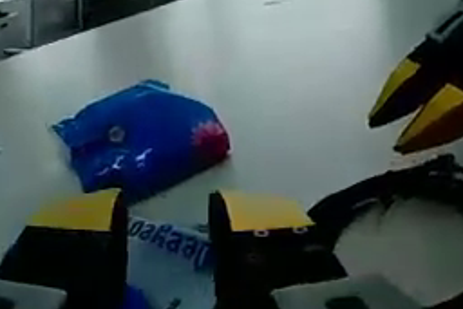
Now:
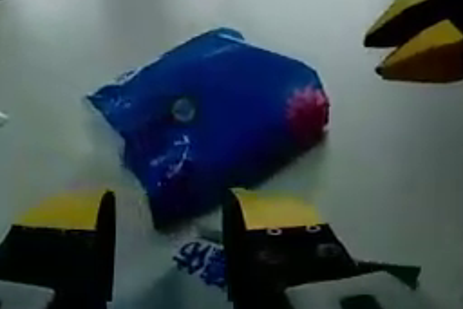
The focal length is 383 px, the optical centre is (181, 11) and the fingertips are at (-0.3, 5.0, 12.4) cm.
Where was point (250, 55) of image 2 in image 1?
[164, 97]
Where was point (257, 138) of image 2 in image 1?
[170, 156]
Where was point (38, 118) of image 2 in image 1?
[24, 149]
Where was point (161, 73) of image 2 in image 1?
[102, 108]
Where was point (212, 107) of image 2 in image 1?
[136, 133]
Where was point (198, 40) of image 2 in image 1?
[134, 88]
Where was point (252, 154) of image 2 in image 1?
[166, 168]
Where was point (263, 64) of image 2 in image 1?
[173, 103]
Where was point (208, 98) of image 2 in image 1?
[134, 126]
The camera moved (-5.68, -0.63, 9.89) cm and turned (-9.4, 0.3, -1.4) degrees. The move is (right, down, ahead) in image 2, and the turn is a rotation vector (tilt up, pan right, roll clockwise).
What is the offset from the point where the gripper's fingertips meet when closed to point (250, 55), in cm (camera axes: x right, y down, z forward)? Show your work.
Match in image 1: (164, 97)
Lens distortion: small
Without the rotation = (164, 97) rotated by (9.4, -0.3, 1.4) degrees = (161, 32)
Parallax in x = 161 - 250 = -89 px
Pixels from centre = 161 - 181 = -20 px
Depth = (focal length * move right - pixels from centre * move ahead) / parallax = (383 * (-5.68) - (-20) * 9.89) / (-89) = (-2175.44 - (-197.8)) / (-89) = -1977.64 / (-89) = 22.2 cm
Right of the camera = (x - centre x) * depth / focal length = (250 - 181) * 22.2 / 383 = 4.0 cm
Down from the camera = (y - centre y) * depth / focal length = (55 - 11) * 22.2 / 383 = 2.6 cm
From the fingertips = (right, down, depth) - fingertips = (4.0, 2.6, 22.2) - (-0.3, 5.0, 12.4) = (4.3, -2.4, 9.8) cm
Would the fingertips close on that exact spot? no
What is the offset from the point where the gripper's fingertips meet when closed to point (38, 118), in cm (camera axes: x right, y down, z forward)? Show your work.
Match in image 1: (24, 149)
Lens distortion: too large to triangulate
Estimated depth ≈ 31.6 cm
Right of the camera ≈ -12.7 cm
Down from the camera ≈ 9.6 cm
From the fingertips = (right, down, depth) - fingertips = (-12.7, 9.6, 31.6) - (-0.3, 5.0, 12.4) = (-12.4, 4.6, 19.2) cm
Would the fingertips close on that exact spot? no
